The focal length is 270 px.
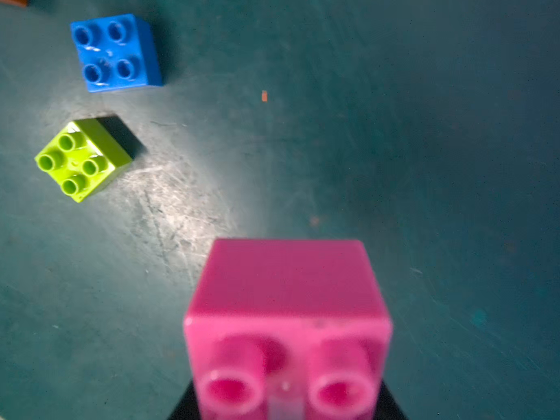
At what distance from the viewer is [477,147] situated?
16.8cm

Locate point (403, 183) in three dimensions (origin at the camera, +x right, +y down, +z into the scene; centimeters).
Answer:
(7.8, -1.6, 17.4)

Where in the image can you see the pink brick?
[287,292]

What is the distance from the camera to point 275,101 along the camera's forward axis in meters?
0.156

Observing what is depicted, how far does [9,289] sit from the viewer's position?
18.9cm

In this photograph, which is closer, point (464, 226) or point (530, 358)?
point (464, 226)

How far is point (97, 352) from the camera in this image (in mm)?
207

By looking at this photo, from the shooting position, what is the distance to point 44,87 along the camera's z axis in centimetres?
15.0

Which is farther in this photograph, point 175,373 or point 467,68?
point 175,373

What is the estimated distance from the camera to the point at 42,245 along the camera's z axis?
180 mm

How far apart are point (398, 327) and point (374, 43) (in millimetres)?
181

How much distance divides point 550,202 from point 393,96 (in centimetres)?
12.7

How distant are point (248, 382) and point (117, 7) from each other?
17.5 centimetres

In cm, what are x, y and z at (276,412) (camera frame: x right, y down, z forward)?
(-0.1, 4.4, 6.8)

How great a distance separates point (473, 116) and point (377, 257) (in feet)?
0.327

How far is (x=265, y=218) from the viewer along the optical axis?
0.178 metres

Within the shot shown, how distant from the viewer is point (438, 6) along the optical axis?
0.470ft

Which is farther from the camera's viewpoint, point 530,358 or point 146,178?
point 530,358
